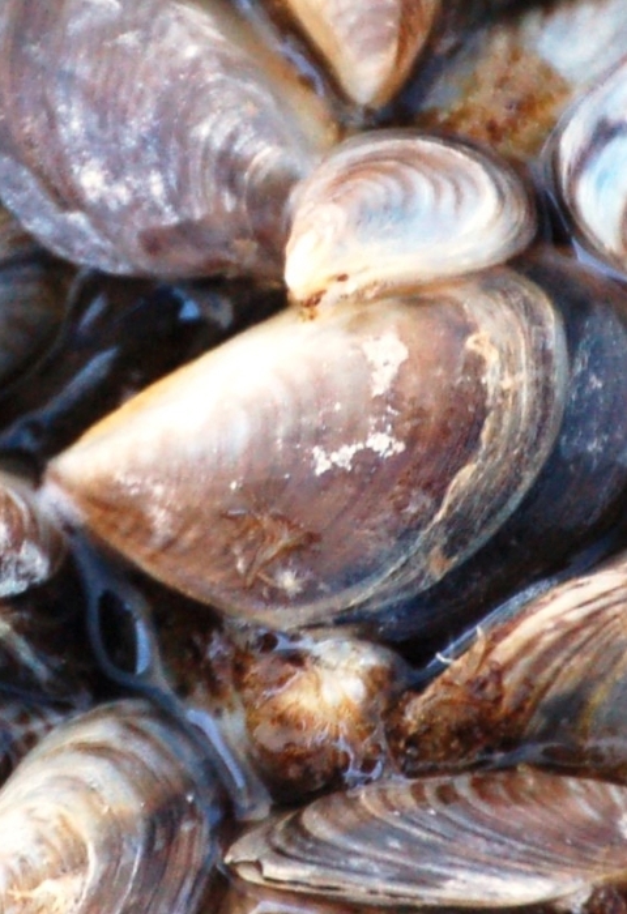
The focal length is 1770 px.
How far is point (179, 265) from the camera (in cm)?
10.3
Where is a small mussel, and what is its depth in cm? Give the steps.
Position in the image: (331, 452)
Endpoints: (92, 530), (562, 370)
Span in pixels = sqrt((562 - 92)**2 + (530 - 370)**2) = 496 px
Physical span ~ 2.6 cm
Depth = focal length * physical span / span in pixels = 1770 * 2.6 / 496 = 9.3 cm
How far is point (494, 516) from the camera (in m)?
0.094
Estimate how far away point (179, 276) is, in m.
0.104
